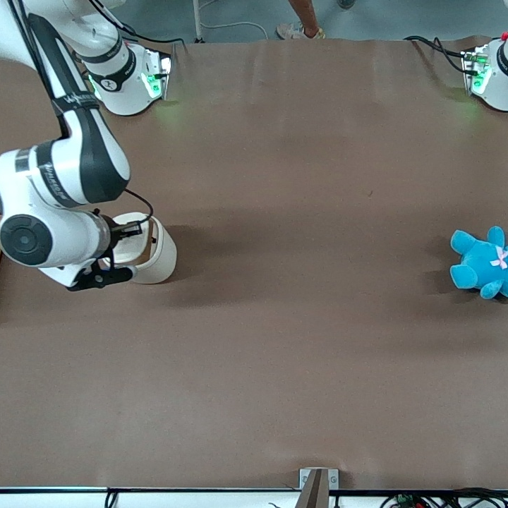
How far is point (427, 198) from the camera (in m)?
1.190
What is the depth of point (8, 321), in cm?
109.7
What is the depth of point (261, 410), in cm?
101.3
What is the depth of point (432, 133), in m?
1.257
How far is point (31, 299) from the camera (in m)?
1.112
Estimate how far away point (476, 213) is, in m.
1.174
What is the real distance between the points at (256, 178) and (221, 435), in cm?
62.9
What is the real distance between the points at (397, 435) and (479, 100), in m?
0.906
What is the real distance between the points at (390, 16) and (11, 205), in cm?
234.8
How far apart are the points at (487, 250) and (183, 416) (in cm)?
76.4
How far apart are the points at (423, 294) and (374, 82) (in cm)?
62.0
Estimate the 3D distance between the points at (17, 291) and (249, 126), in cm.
71.3
